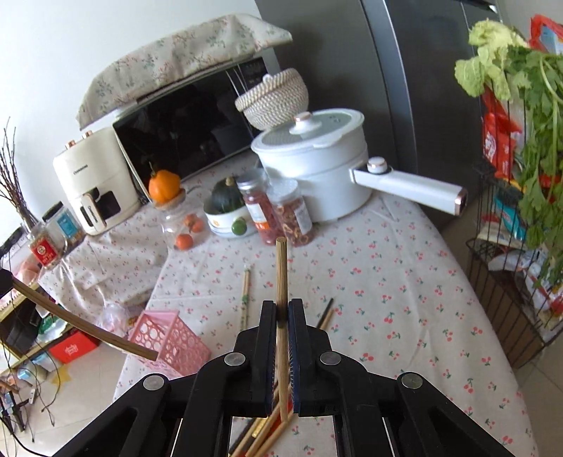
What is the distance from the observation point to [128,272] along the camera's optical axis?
712 mm

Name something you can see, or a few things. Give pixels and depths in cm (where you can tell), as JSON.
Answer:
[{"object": "basket", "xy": [169, 337], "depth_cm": 29.0}, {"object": "chopstick", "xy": [281, 274]}, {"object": "pot", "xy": [316, 158], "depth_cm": 42.9}, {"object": "table", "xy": [404, 281], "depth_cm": 35.9}]

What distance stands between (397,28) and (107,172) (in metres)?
0.841

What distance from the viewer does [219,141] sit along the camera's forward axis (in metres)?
0.681

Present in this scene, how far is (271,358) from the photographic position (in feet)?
0.266

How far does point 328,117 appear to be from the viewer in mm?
506

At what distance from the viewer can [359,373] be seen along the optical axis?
0.070m

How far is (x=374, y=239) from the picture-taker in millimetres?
451

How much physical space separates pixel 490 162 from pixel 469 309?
251 mm

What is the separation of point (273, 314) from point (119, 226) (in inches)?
29.98

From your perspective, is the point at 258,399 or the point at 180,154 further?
the point at 180,154

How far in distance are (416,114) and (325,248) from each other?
15.72 inches

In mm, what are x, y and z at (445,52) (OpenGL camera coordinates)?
(448, 507, -476)

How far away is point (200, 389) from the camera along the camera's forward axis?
64 mm

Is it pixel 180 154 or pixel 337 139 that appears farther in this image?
pixel 180 154

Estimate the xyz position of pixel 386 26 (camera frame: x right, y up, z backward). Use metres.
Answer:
(0.227, 0.461, -0.398)

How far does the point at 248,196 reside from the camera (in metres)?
0.470

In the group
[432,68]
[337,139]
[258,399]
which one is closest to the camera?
[258,399]
